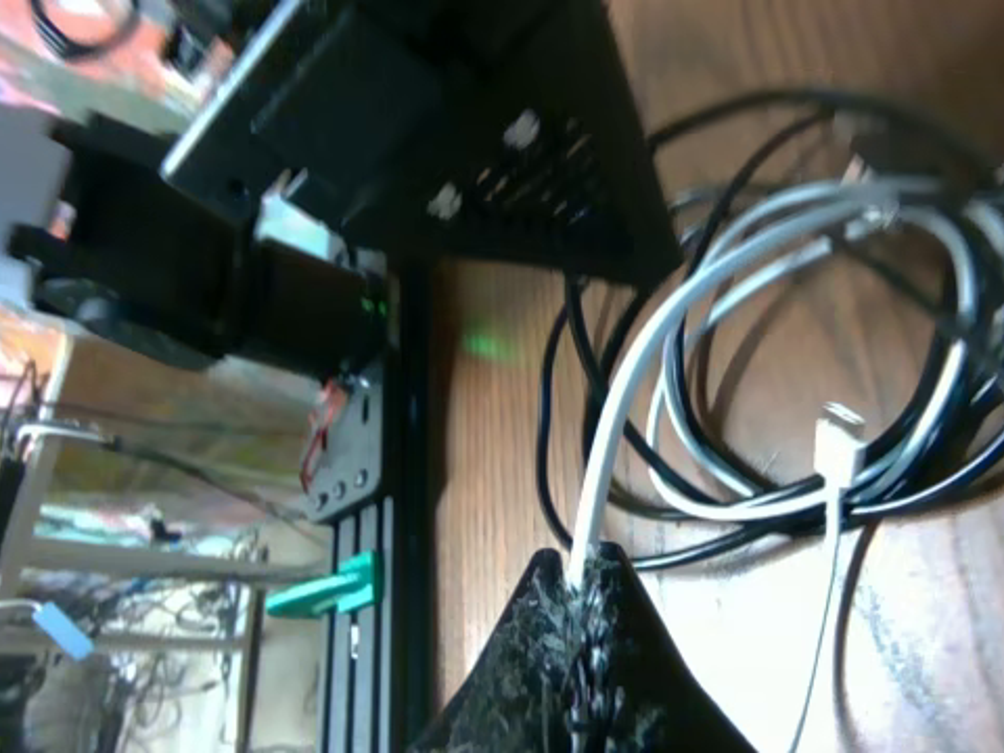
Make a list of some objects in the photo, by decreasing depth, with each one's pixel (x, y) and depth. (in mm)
1. green plastic clip: [356, 586]; 304 mm
2. white USB connector: [839, 446]; 180 mm

